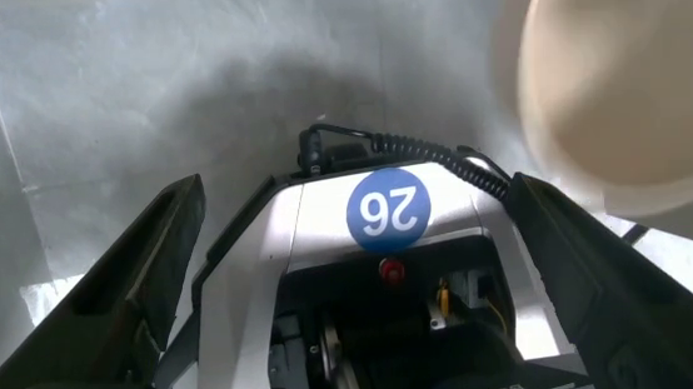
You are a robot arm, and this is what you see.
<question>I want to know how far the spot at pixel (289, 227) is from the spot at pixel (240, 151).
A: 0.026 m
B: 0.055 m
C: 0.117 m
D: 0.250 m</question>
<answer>D</answer>
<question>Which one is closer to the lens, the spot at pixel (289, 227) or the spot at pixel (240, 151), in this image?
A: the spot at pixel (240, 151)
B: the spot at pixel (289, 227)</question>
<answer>B</answer>
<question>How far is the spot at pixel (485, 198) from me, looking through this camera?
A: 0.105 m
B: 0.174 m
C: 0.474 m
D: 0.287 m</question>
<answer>C</answer>
